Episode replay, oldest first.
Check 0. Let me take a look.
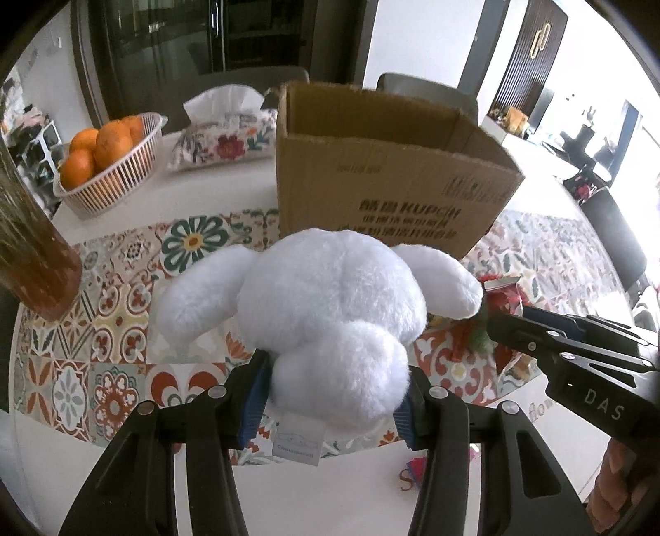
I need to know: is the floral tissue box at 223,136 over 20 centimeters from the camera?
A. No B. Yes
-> B
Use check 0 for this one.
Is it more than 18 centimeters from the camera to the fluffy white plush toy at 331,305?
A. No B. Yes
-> A
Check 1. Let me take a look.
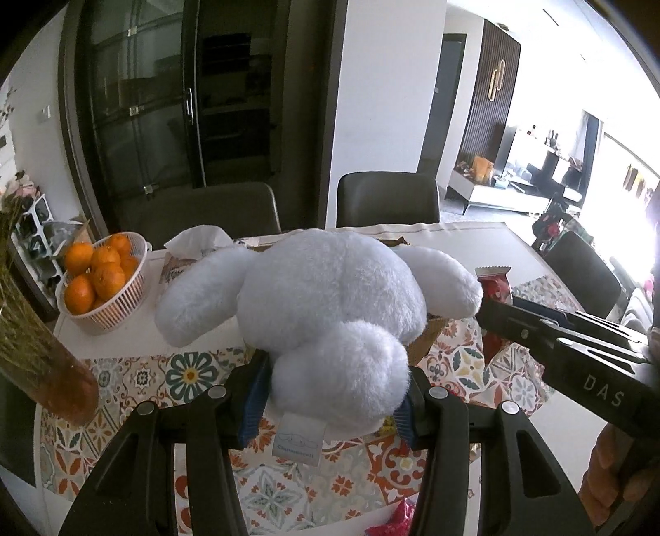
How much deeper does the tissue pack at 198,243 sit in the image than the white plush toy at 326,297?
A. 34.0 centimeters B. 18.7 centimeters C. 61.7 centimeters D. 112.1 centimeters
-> A
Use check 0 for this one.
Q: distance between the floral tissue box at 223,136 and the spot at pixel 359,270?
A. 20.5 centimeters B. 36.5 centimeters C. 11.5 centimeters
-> B
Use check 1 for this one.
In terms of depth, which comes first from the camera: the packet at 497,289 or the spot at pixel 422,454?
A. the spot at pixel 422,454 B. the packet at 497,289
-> B
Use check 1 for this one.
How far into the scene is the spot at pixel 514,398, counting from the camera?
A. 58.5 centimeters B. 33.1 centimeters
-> B
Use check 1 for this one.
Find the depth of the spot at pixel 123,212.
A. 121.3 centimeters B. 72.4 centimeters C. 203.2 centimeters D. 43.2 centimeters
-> A
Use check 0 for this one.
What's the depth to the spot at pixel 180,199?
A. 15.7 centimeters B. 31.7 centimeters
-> B
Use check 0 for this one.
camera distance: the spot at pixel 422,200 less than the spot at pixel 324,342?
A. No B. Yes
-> A
